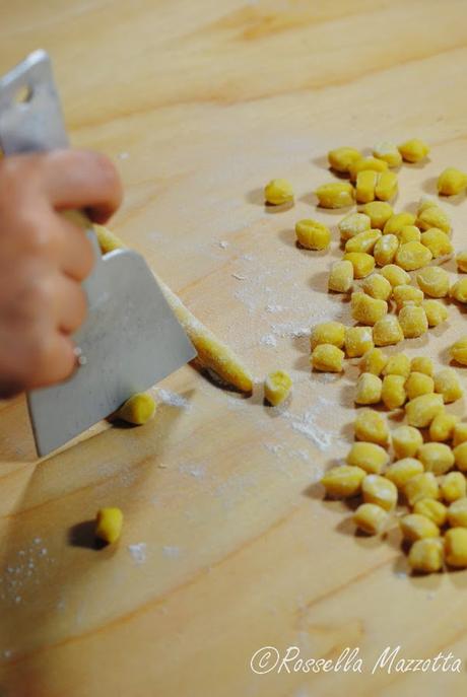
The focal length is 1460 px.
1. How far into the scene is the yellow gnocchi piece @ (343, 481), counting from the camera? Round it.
Roughly 51 centimeters.
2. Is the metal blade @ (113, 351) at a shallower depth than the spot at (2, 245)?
No.
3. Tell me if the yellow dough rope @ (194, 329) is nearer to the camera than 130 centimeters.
Yes.
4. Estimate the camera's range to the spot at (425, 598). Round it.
Roughly 49 centimeters.
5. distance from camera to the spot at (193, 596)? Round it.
Roughly 50 centimeters.
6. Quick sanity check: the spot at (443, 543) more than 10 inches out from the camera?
Yes.
